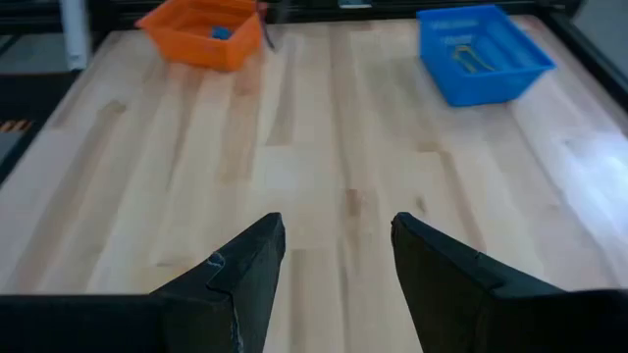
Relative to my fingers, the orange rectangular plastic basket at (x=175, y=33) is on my left.
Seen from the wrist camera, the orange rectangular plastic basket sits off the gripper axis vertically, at 82 mm up.
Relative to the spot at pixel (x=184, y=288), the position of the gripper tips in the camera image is higher.
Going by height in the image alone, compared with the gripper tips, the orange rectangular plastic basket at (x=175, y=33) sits higher.
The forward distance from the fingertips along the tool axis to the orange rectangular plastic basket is 372 mm.
